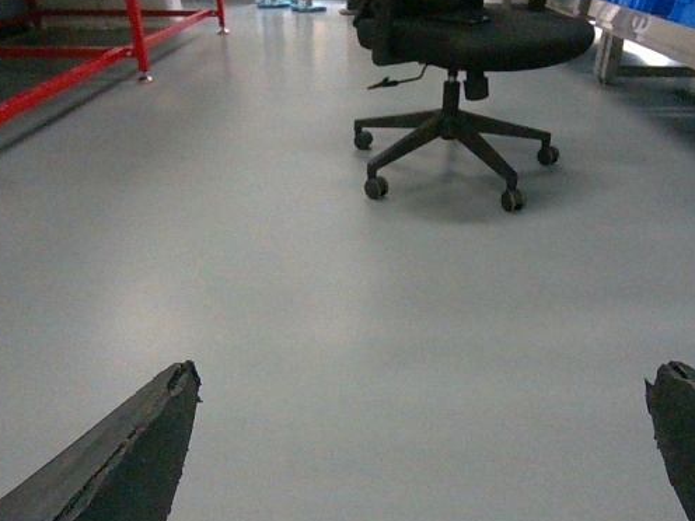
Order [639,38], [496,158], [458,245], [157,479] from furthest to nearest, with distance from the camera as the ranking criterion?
1. [639,38]
2. [496,158]
3. [458,245]
4. [157,479]

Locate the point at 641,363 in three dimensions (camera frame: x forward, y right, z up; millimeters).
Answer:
(961, 513, -180)

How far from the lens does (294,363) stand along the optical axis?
38.50 inches

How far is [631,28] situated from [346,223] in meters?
1.454

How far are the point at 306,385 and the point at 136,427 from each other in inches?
34.26

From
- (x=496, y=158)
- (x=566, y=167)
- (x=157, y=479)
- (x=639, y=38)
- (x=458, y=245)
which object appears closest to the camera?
(x=157, y=479)

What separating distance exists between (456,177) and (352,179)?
31.2cm

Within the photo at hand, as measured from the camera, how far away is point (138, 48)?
260.8 centimetres

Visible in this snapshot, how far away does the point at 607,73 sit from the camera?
8.524 ft

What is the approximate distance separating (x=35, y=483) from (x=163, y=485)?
0.021 metres

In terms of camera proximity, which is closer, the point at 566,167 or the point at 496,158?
the point at 496,158

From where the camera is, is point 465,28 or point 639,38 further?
point 639,38

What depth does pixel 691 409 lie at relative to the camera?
0.084 m

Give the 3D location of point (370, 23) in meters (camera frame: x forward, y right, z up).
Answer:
(1.492, 0.062, 0.639)

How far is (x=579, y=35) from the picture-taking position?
139.2 centimetres

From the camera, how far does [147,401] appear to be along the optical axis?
0.089m

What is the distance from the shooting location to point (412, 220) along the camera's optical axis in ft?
4.689

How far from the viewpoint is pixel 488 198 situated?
1.544 metres

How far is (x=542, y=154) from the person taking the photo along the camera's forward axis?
5.747 feet

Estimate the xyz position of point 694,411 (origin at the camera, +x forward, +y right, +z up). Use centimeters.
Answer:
(8.3, 5.3, -2.3)

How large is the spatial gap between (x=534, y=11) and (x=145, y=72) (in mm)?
1841

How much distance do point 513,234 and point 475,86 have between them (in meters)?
0.461

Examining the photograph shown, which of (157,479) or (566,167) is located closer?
(157,479)
